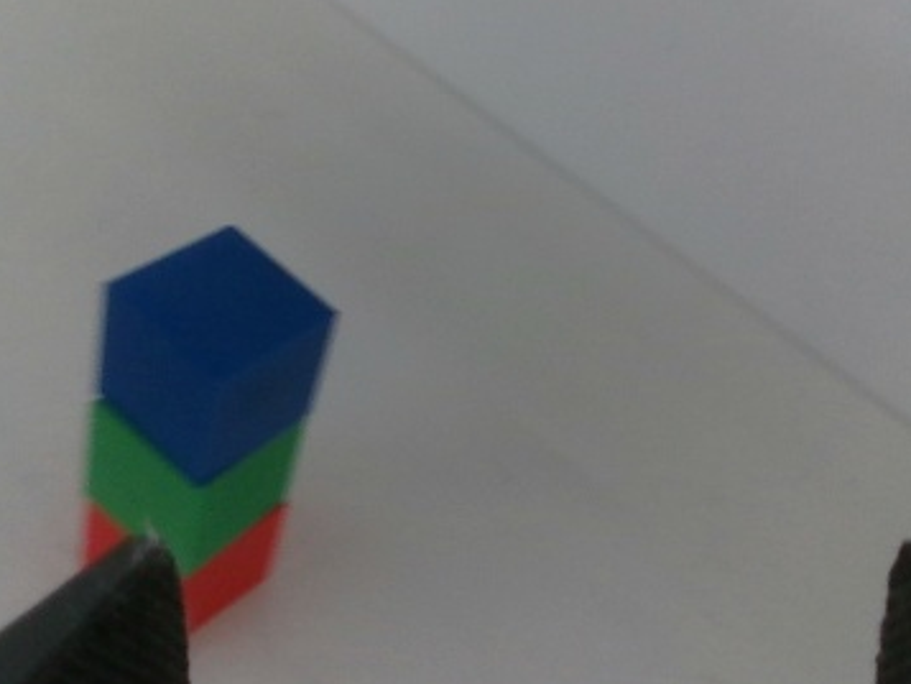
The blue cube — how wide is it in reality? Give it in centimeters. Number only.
7.3
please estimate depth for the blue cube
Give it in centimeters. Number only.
34.9
